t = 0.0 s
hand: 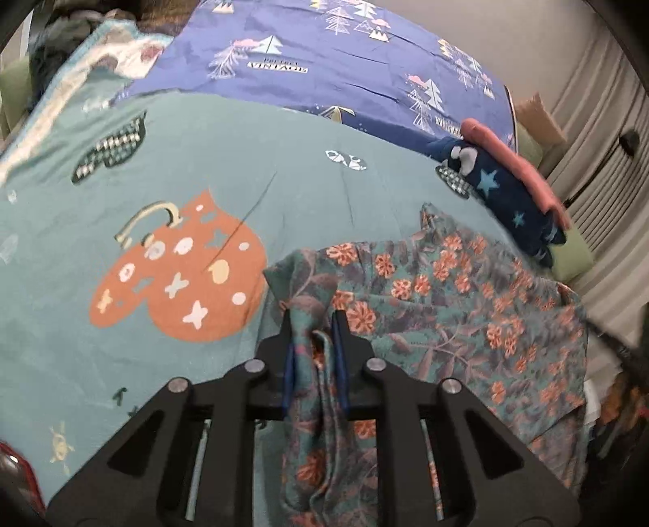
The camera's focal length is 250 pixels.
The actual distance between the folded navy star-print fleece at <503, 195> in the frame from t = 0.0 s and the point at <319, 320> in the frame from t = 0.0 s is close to 418 millimetres.
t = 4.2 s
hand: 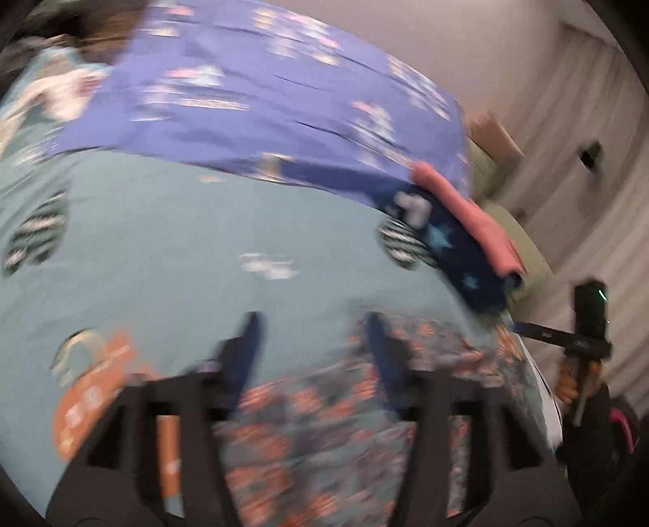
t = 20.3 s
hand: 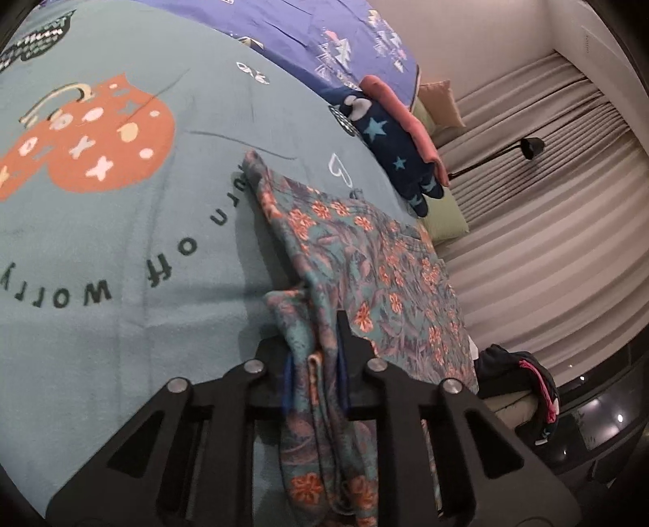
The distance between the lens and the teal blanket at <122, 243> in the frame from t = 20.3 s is 86 millimetres.
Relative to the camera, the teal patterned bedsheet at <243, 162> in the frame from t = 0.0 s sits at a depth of 235 millimetres.
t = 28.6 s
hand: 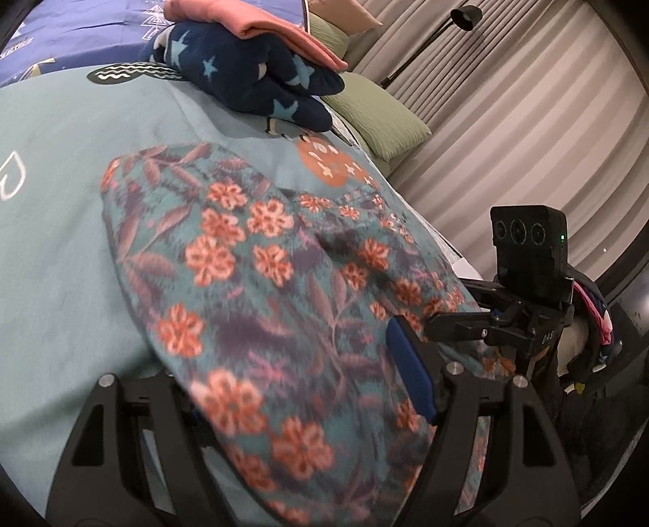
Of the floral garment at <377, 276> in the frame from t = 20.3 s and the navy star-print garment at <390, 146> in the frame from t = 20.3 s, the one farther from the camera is the navy star-print garment.
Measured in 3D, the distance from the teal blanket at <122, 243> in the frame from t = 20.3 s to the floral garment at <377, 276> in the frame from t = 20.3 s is 164 millimetres.
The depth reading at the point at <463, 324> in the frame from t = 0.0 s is 171 millimetres.
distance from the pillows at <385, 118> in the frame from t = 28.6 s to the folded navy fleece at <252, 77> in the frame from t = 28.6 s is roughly 917 millimetres
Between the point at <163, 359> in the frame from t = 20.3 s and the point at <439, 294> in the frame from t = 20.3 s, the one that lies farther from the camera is the point at <439, 294> in the frame from t = 20.3 s.
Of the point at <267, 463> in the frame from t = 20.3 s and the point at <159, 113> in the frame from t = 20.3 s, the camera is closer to the point at <267, 463> in the frame from t = 20.3 s.
